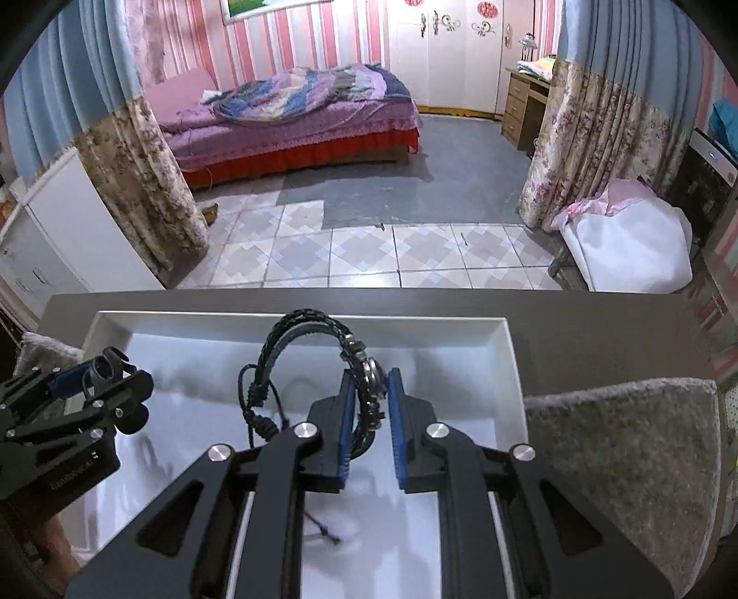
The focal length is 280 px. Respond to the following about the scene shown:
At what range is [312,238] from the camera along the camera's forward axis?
1.403m

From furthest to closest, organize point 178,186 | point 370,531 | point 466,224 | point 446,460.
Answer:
point 466,224 > point 178,186 > point 370,531 > point 446,460

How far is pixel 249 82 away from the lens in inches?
92.31

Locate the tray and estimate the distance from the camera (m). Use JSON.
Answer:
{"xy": [438, 320], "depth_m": 0.158}

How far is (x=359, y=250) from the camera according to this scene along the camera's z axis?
4.361 feet

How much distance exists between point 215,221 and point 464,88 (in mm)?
2854

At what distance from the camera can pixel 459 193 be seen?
5.234 feet

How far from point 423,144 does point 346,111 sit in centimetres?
85.4

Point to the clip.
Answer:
(108, 367)

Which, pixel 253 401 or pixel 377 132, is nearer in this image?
pixel 253 401

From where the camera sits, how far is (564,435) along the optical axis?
139mm

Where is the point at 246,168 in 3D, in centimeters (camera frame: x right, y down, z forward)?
(-87.5, -95.9, 172.6)

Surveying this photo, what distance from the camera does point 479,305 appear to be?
20.9 centimetres

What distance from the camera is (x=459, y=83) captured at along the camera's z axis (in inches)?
90.45

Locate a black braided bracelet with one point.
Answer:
[304, 323]

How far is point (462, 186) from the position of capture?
1.649m

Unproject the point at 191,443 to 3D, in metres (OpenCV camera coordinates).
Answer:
(-0.119, 0.094, 0.145)

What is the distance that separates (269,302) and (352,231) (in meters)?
1.262

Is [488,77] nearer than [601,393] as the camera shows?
No

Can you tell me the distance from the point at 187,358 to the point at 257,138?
1855 mm
